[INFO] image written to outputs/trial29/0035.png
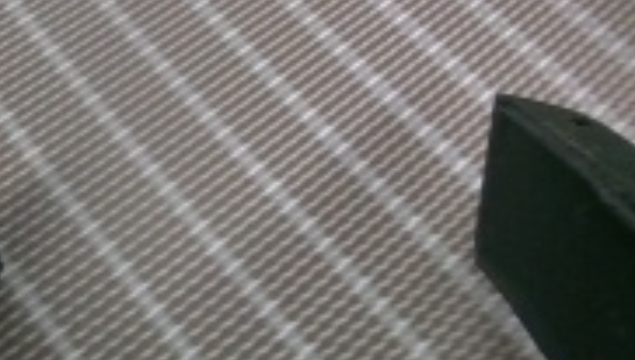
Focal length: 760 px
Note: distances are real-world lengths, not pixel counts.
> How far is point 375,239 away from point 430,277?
1.0 centimeters
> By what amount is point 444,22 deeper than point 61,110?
2.1 centimeters
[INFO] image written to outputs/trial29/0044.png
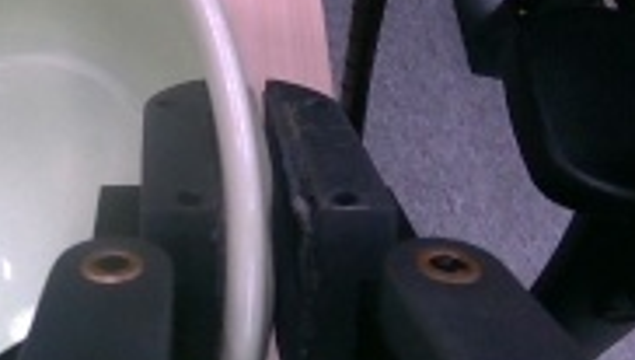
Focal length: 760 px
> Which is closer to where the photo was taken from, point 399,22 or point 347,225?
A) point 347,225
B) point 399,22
A
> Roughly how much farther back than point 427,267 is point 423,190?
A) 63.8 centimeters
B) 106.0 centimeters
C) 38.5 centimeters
B
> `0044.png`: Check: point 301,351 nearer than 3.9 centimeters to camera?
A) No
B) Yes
A
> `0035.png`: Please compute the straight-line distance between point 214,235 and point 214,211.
0.4 centimeters
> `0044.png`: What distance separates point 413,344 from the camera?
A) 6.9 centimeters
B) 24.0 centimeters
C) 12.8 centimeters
A
